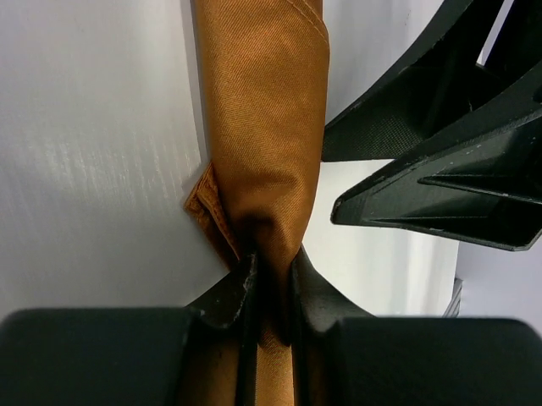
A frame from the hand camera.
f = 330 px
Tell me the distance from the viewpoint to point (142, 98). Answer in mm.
around 101 mm
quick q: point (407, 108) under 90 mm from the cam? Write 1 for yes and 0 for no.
0
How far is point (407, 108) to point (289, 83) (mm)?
around 71 mm
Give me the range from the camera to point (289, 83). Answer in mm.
around 125 mm
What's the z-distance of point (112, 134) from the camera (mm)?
around 96 mm
